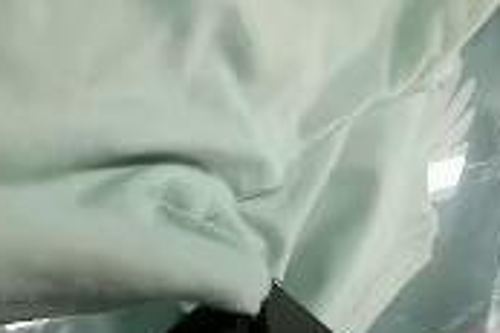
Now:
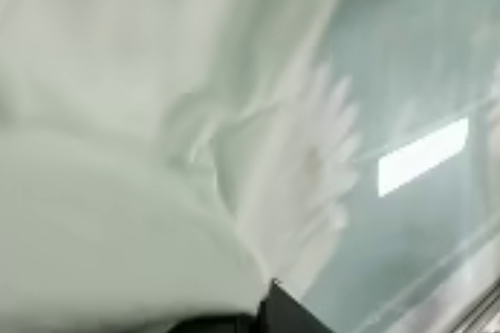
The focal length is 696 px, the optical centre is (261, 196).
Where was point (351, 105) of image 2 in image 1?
[470, 112]
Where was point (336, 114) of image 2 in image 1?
[456, 117]
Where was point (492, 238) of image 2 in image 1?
out of view
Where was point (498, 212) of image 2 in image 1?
out of view
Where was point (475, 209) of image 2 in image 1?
out of view
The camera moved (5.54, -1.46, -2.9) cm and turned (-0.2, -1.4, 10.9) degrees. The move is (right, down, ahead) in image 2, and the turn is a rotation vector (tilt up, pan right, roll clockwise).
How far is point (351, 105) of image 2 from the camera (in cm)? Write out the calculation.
Same point in image 1: (470, 112)
Lens distortion: small
With the camera's turn undone = (470, 112) rotated by (0.2, 1.4, -10.9) degrees = (469, 69)
Disparity in x = 469 − 351 = 118 px
Pixels from centre = 469 − 261 = 208 px
Depth = (focal length × move right − pixels from centre × move ahead) ÷ disparity = (696 × 5.54 − 208 × (-2.9)) ÷ 118 = (3855.84 − (-603.2)) ÷ 118 = 4459.04 ÷ 118 = 37.8 cm
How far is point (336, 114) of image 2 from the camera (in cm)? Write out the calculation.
Same point in image 1: (456, 117)
Lens distortion: small
With the camera's turn undone = (456, 117) rotated by (0.2, 1.4, -10.9) degrees = (456, 77)
Disparity in x = 456 − 336 = 120 px
Pixels from centre = 456 − 261 = 195 px
Depth = (focal length × move right − pixels from centre × move ahead) ÷ disparity = (696 × 5.54 − 195 × (-2.9)) ÷ 120 = (3855.84 − (-565.5)) ÷ 120 = 4421.34 ÷ 120 = 36.8 cm
